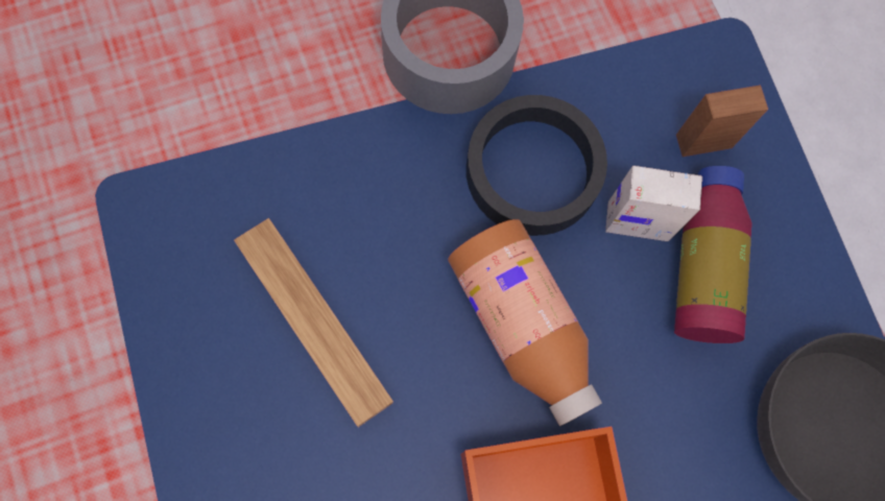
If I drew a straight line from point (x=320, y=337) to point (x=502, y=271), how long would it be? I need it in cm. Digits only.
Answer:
13
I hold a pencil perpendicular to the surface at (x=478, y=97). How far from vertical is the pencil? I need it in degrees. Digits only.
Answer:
90
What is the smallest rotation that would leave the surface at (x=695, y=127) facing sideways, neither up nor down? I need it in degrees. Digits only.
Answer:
0
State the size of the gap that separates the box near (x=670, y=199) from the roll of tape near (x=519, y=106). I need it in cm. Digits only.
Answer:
1
